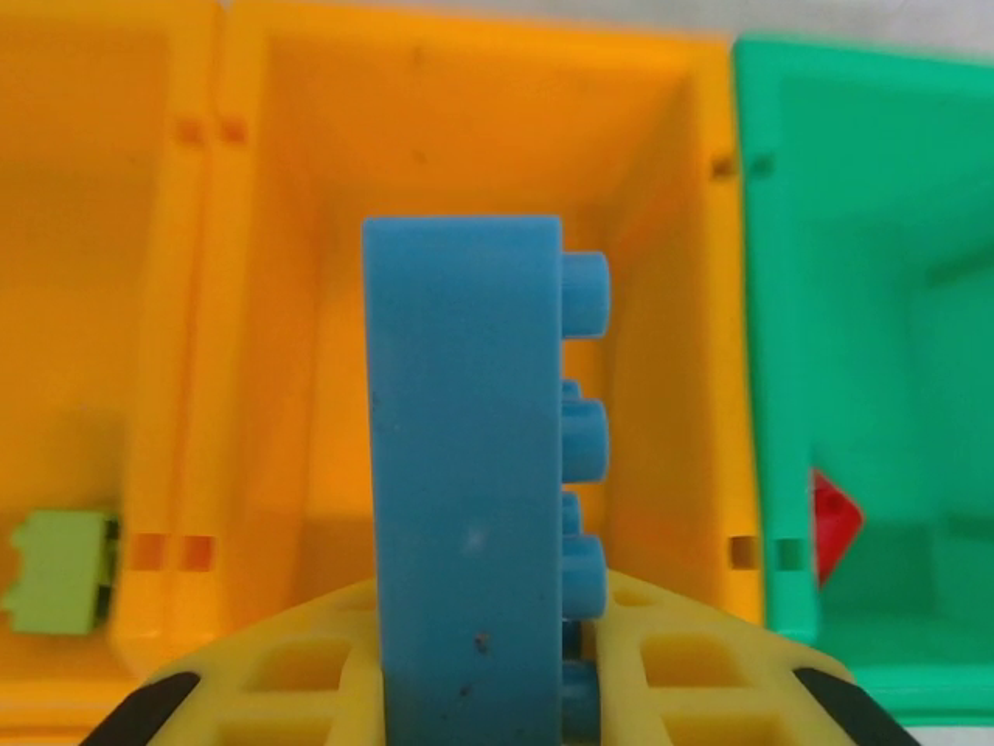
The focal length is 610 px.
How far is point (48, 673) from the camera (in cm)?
14.5
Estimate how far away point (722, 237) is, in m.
0.141
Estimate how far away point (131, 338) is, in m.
0.196
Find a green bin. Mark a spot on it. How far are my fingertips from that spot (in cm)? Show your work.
Where the fingertips would meet: at (493, 606), depth ≈ 9.3 cm
Green bin: at (870, 235), depth ≈ 22.8 cm
Forward = object depth − fingertip depth = 22.8 − 9.3 = 13.5 cm
Right of the fingertips ≈ 14.4 cm
Down from the fingertips ≈ -8.8 cm
Total distance = √(forward² + right² + down²) = √(13.5² + 14.4² + (-8.8)²) = 21.6 cm
